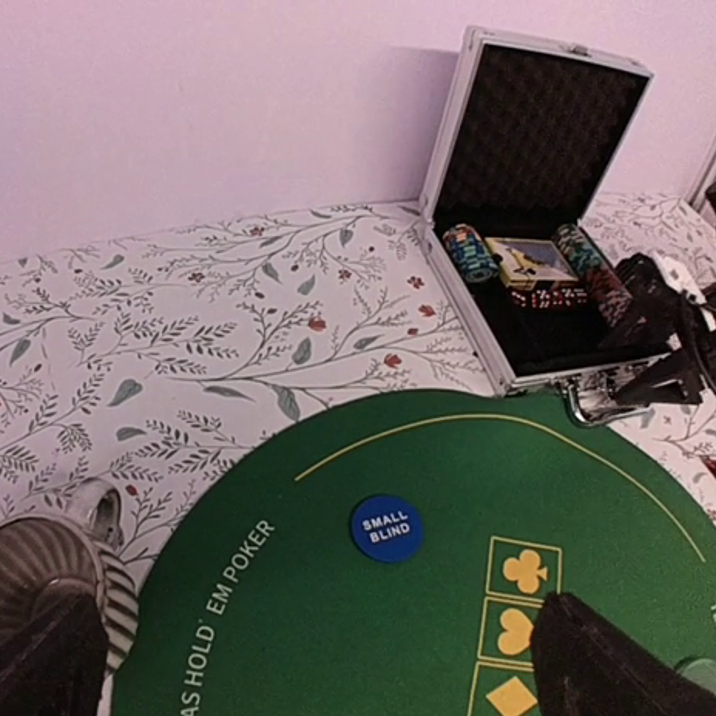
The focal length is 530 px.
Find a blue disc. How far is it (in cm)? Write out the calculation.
Position in the image: (386, 523)
Edge pixels: (352, 529), (422, 529)
Span in pixels = 422 - 352 = 70 px
True span: about 4.7 cm
Distance = focal length * true span / span in pixels = 530 * 4.7 / 70 = 35.6 cm
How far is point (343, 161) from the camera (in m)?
0.539
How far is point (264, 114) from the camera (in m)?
0.469
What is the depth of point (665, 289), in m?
0.318
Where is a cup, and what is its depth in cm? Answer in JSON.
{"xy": [39, 556], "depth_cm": 26.6}
